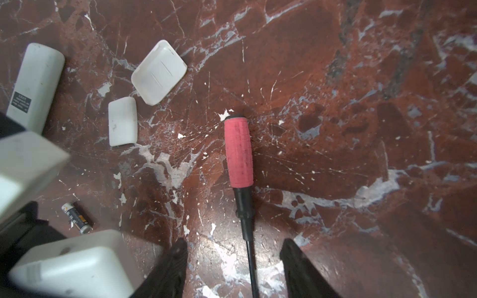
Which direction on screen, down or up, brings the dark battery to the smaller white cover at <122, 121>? Up
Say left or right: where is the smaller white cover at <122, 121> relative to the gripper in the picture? Left
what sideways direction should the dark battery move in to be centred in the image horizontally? Right
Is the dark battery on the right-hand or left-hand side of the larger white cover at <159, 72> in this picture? Left
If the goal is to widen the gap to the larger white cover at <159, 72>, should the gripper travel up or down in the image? Down
